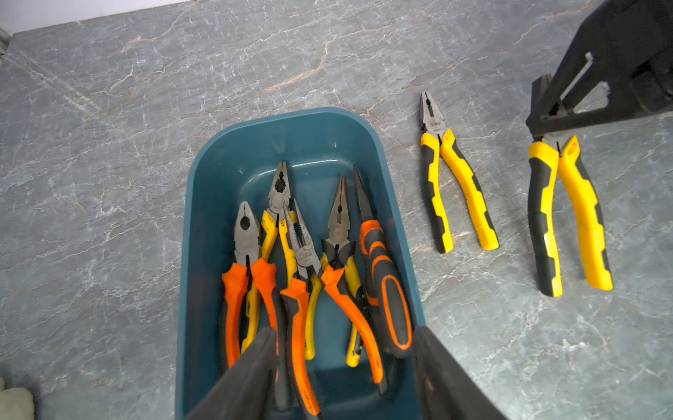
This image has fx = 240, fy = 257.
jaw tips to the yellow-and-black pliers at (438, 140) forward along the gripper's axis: 19 centimetres
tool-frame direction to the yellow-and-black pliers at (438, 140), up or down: up
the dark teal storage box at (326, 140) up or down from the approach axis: up
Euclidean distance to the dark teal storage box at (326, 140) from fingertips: 18 centimetres
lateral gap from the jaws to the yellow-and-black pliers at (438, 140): right: 10 centimetres
